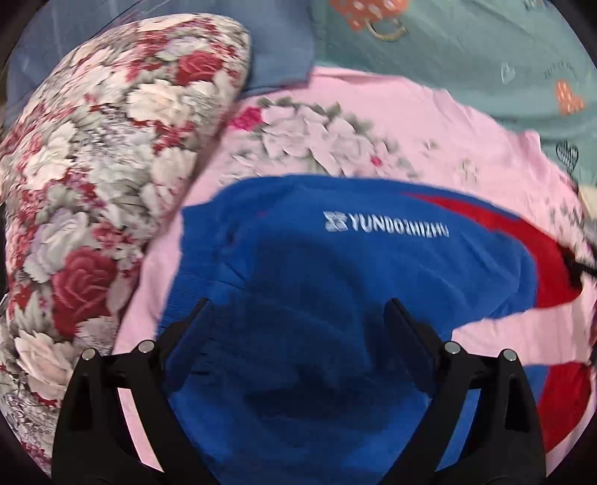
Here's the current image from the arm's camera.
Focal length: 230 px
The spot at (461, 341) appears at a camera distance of 15.8 centimetres.
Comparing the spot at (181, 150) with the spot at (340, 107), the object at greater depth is the spot at (340, 107).
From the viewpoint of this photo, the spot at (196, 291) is 16.1 centimetres away.
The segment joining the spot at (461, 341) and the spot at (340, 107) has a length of 34.1 centimetres.
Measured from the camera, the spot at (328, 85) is 33.1 centimetres away.
